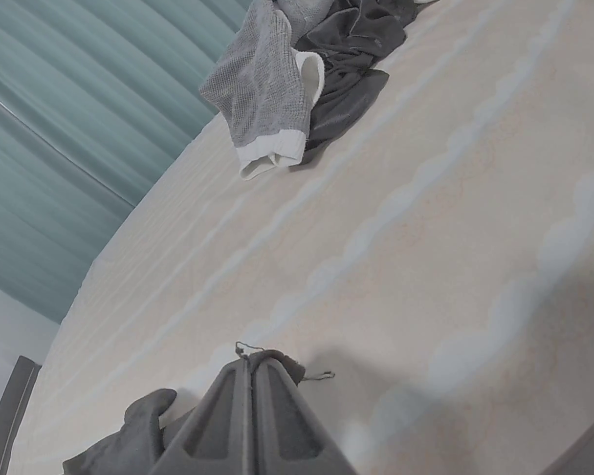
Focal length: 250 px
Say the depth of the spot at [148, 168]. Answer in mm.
1369 mm
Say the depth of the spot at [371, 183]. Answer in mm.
163 mm
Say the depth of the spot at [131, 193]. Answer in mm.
1406 mm
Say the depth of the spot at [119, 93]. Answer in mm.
1066 mm
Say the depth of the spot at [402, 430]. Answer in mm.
78 mm
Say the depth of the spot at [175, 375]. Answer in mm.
170 mm
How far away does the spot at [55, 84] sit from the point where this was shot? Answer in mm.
861 mm
